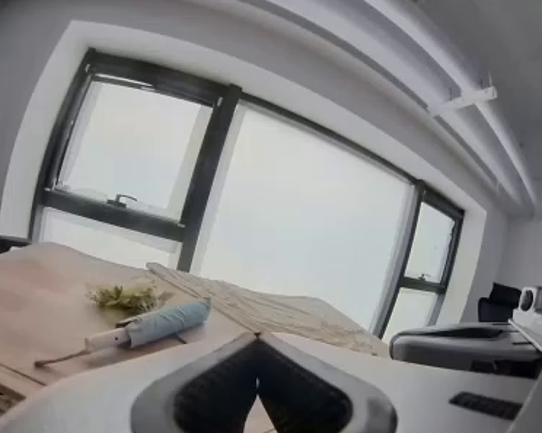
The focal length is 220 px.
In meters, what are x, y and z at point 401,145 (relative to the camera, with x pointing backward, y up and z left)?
(-1.329, 0.475, -0.865)

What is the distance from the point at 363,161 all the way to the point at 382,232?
615 mm

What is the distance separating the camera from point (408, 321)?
199.8 centimetres

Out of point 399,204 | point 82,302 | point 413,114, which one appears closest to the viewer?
point 82,302

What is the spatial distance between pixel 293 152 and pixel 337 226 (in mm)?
620

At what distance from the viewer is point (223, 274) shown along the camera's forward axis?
131.1cm

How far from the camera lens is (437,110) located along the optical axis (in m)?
1.144

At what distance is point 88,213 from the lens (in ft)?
3.217

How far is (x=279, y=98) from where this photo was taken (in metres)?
1.237

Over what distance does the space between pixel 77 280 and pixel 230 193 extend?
93.1 cm

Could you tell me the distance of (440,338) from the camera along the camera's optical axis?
0.128 m

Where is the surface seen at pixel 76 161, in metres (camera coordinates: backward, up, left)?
(-0.989, 0.337, 1.118)

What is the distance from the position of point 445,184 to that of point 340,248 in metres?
1.132

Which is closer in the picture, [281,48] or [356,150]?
[281,48]

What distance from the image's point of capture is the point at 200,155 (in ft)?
3.757

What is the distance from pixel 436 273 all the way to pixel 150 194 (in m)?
2.781

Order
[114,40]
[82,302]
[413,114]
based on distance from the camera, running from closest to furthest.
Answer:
1. [82,302]
2. [114,40]
3. [413,114]

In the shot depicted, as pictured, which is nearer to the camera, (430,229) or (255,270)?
(255,270)

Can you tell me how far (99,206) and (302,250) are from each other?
4.203ft

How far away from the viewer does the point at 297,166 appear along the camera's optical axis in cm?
145.7

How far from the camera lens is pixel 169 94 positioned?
1.107 m

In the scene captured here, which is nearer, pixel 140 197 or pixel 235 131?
pixel 140 197

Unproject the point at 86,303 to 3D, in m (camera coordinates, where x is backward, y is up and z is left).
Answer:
(-0.429, -0.222, 0.468)
